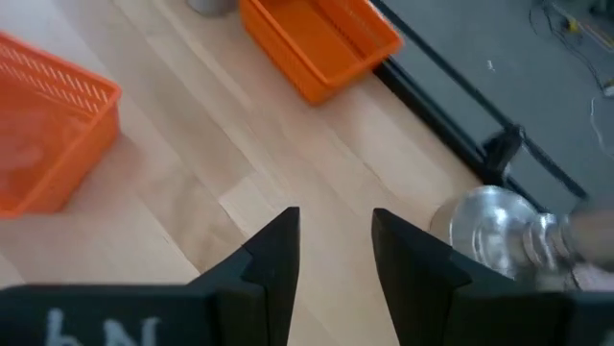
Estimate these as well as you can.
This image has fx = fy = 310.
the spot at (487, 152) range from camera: 36.6 cm
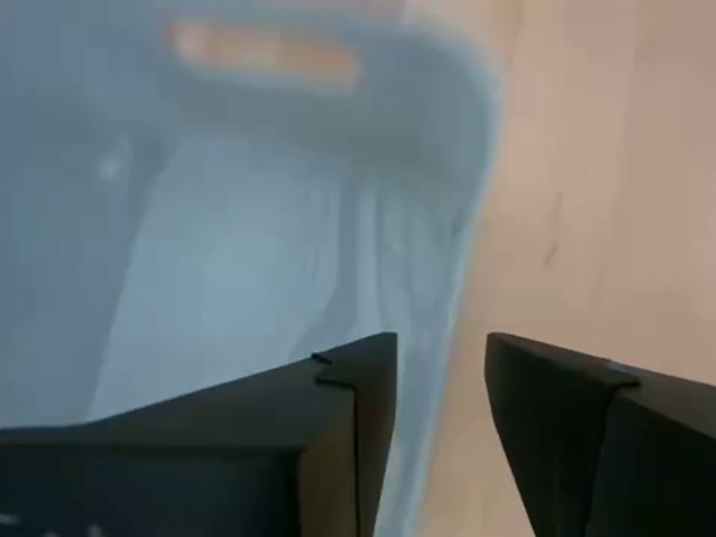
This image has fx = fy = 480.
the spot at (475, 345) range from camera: 16.9 cm
